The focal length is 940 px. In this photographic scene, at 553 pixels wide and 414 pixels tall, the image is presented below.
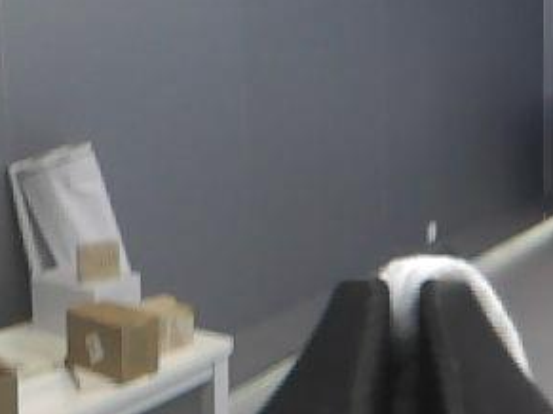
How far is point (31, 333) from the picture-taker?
2663 millimetres

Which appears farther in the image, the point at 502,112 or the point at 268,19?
the point at 502,112

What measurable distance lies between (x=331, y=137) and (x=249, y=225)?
649 millimetres

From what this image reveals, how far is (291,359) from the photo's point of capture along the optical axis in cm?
394.4

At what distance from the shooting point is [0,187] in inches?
112.70

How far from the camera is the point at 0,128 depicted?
2839 millimetres

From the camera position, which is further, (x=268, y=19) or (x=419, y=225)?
(x=419, y=225)

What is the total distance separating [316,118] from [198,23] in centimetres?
85.1

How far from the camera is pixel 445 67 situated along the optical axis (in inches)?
196.39

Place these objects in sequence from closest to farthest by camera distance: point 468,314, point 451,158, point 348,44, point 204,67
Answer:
1. point 468,314
2. point 204,67
3. point 348,44
4. point 451,158

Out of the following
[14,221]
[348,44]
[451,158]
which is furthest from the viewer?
[451,158]

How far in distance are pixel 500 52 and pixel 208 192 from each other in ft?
8.742

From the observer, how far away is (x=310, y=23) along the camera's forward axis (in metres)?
3.985

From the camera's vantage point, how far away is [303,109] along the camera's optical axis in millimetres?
4001

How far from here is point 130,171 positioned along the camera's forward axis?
10.686ft

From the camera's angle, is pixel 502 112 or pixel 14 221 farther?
pixel 502 112

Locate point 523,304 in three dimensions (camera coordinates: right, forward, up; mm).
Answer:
(1213, 4600, -485)

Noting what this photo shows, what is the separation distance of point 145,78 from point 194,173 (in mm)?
432

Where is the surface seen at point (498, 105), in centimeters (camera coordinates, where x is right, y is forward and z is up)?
(134.1, 555.2, 60.7)

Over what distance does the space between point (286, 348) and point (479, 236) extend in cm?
192.9

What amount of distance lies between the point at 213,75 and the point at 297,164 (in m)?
0.668

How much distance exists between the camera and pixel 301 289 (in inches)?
164.95

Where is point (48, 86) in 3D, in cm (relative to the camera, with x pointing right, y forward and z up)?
(-69.2, 295.6, 37.3)
